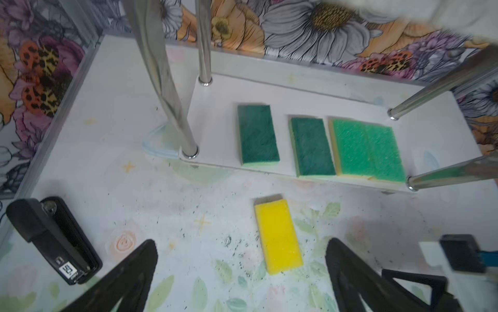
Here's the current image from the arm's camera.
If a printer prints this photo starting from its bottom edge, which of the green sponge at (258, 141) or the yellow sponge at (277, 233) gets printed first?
the yellow sponge
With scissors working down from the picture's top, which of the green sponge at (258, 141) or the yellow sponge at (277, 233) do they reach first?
the green sponge
